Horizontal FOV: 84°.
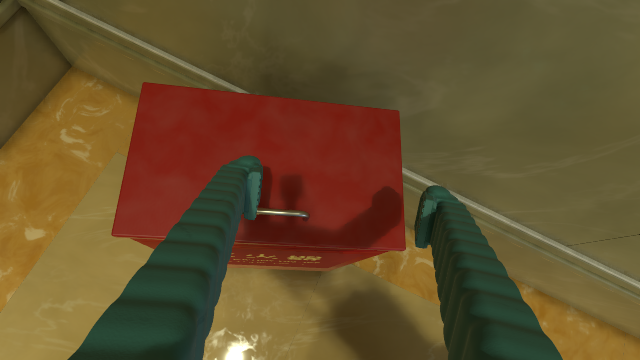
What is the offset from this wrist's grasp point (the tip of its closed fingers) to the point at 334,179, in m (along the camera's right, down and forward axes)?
(0.003, -0.017, 0.172)

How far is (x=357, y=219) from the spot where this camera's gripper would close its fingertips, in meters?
0.17

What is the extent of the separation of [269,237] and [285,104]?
0.606 ft

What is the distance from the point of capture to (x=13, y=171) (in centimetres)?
91.8

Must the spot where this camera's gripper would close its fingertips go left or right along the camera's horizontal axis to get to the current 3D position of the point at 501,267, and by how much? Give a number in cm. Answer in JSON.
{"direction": "right", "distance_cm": 6.2}

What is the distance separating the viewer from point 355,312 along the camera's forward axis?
3.132 feet

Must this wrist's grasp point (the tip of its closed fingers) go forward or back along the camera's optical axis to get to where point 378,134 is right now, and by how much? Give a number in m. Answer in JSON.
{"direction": "forward", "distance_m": 0.204}

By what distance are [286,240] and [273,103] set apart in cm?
18.9

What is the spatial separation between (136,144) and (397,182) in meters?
0.34

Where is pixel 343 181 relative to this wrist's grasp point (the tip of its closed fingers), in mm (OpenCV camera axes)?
(15, -14, 173)

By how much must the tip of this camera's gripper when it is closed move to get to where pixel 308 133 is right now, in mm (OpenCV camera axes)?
(-32, -79, 186)

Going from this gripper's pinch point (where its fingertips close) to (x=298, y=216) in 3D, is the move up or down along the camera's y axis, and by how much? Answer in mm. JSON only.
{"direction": "down", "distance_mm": 27}

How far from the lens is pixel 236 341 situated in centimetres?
88.6

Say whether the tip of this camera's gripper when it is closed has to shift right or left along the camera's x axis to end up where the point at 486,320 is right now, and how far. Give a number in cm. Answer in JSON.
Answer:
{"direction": "right", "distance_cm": 3.5}

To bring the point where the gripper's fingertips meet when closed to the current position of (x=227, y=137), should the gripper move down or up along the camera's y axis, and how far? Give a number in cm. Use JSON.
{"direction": "up", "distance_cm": 7.1}

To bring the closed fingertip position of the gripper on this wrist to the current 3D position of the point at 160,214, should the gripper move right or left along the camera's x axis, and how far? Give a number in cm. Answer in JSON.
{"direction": "left", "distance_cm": 20.5}

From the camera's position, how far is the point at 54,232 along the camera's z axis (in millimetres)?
891

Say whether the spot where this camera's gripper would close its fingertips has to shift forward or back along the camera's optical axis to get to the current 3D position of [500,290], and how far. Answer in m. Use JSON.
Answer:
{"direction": "back", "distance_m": 0.171}

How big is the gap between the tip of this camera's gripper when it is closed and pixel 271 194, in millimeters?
170

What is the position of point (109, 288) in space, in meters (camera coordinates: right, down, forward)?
(-0.514, 0.265, 0.874)
